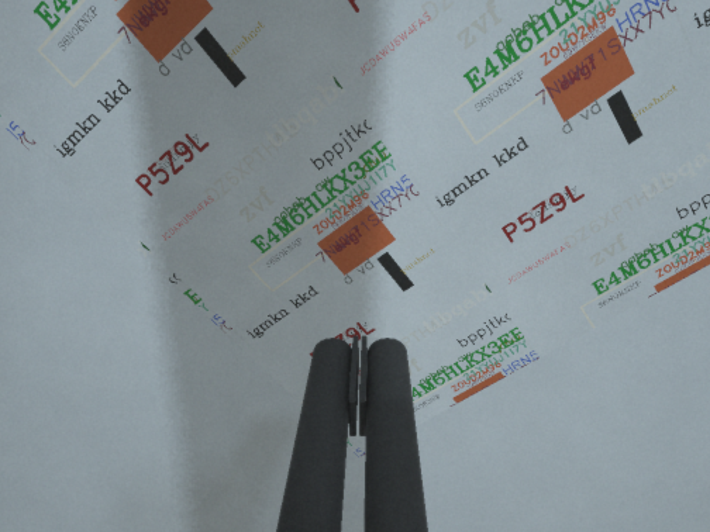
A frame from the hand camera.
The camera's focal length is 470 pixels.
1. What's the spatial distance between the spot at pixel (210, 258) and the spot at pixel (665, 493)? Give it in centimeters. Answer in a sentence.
They're about 25.7 centimeters apart.
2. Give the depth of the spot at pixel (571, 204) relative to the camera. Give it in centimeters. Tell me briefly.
Looks like 17.3 centimeters.
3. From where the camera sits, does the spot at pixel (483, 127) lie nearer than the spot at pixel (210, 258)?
Yes.
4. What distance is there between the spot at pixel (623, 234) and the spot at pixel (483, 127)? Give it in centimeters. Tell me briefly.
Estimated: 7.0 centimeters.
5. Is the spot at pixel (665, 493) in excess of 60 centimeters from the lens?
No.
